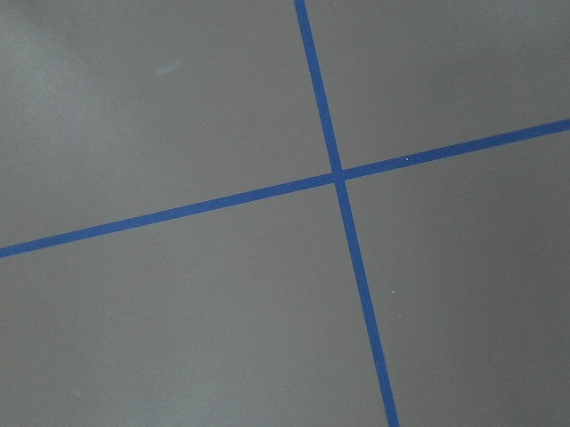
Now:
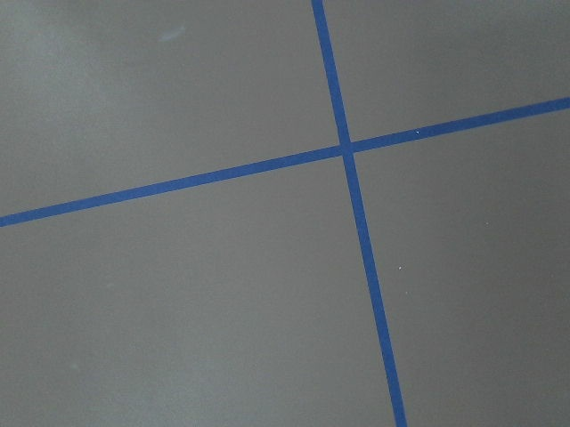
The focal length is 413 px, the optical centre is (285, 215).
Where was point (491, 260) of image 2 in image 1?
[482, 282]
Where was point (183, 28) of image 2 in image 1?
[178, 62]
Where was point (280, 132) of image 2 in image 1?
[273, 161]
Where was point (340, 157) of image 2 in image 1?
[332, 185]
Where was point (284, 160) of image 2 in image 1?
[278, 188]
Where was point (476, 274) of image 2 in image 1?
[468, 296]
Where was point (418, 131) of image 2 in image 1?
[407, 158]
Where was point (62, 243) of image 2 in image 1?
[64, 272]
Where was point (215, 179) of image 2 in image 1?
[212, 207]
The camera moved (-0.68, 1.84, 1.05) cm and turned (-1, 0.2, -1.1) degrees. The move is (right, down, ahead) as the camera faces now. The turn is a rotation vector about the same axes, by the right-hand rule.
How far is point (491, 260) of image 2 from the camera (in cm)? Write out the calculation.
Same point in image 1: (482, 282)
Lens distortion: small
Without the rotation = (482, 282) rotated by (1, -0.2, 1.1) degrees = (478, 278)
Parallax in y = 278 − 260 = 18 px
Pixels from centre = 278 − 215 = 63 px
Depth = (focal length × move down − pixels from centre × move ahead) / parallax = (413 × 1.84 − 63 × 1.05) / 18 = (759.92 − 66.15) / 18 = 693.77 / 18 = 38.5 cm
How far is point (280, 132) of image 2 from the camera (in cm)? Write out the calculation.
Same point in image 1: (273, 161)
Lens distortion: small
Without the rotation = (273, 161) rotated by (1, -0.2, 1.1) degrees = (273, 153)
Parallax in y = 153 − 132 = 21 px
Pixels from centre = 153 − 215 = -62 px
Depth = (focal length × move down − pixels from centre × move ahead) / parallax = (413 × 1.84 − (-62) × 1.05) / 21 = (759.92 − (-65.1)) / 21 = 825.02 / 21 = 39.3 cm
